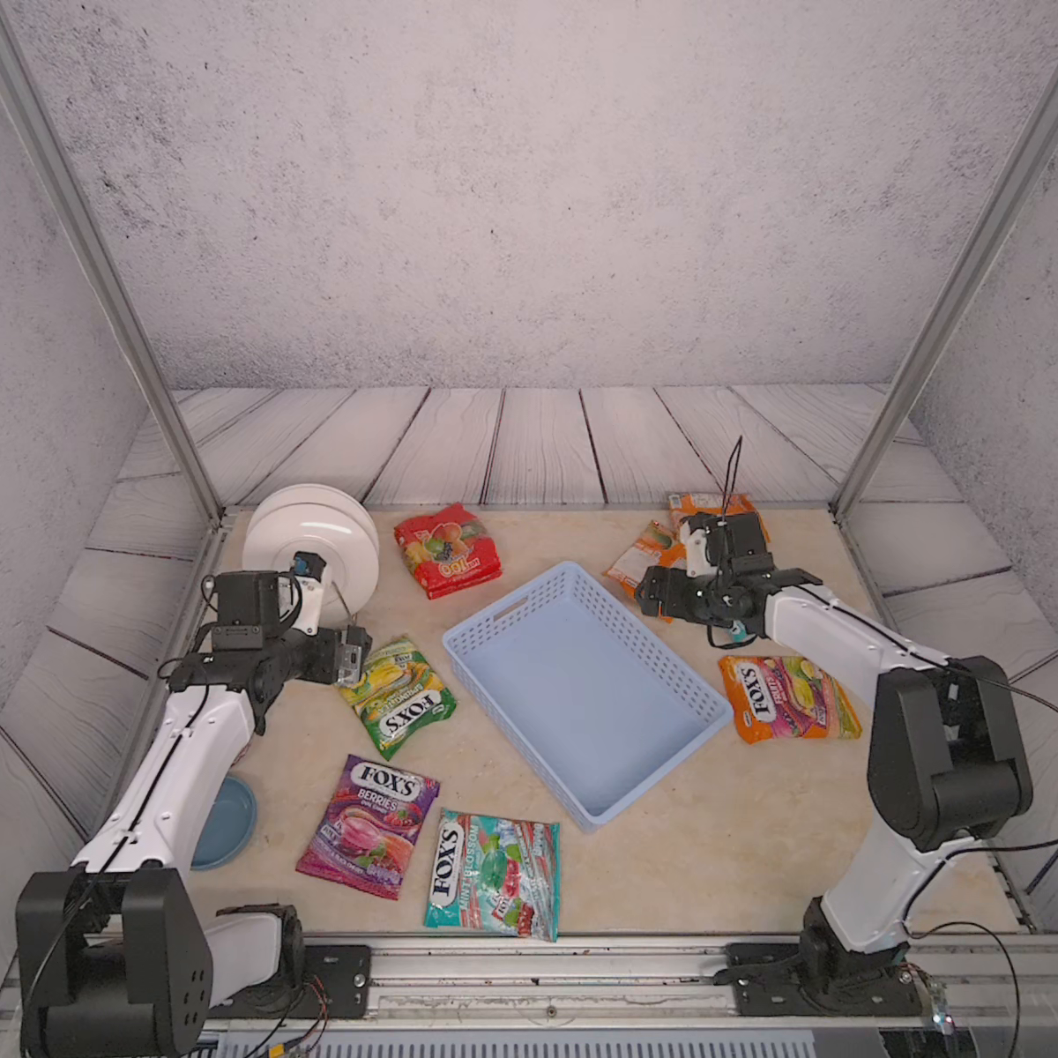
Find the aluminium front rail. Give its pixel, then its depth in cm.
(596, 986), 75.5 cm
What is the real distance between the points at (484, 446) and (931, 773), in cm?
82.8
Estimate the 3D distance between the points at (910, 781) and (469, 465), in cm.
85.1
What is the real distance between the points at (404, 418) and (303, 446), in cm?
19.4
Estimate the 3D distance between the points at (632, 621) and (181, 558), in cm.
78.1
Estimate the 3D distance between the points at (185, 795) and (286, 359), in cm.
74.8
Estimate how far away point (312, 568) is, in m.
0.758
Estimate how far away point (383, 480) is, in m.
1.222
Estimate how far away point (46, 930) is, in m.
0.406
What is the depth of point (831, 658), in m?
0.595
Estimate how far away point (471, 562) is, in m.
1.096
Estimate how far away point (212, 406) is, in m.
1.105
